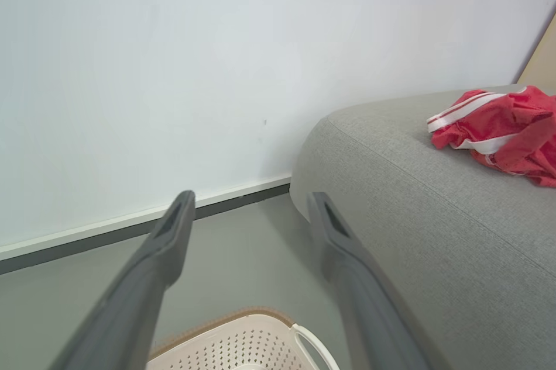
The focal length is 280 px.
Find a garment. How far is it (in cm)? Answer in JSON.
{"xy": [512, 127], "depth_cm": 37.1}
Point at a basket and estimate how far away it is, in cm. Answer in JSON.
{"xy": [247, 346], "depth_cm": 45.3}
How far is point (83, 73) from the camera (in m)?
0.443
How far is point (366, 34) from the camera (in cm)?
66.5
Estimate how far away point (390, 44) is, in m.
0.721
